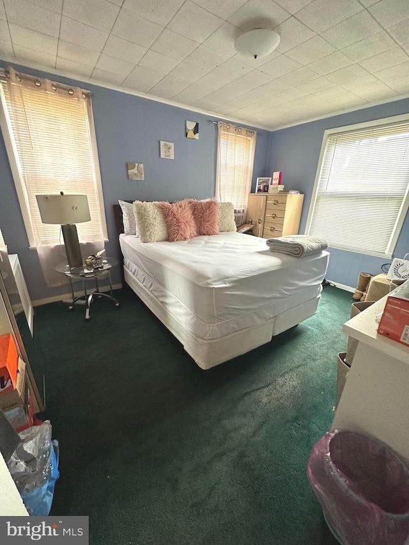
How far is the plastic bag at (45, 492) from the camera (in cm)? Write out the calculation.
Endpoints: (52, 440), (33, 516)
Real span ≈ 30.1 cm
Span in pixels = √((52 − 33)² + (516 − 440)²) = 78 px
Focal length ≈ 220 px
Depth = focal length × real span ÷ span in pixels = 220 × 30.1 ÷ 78 = 84.9 cm
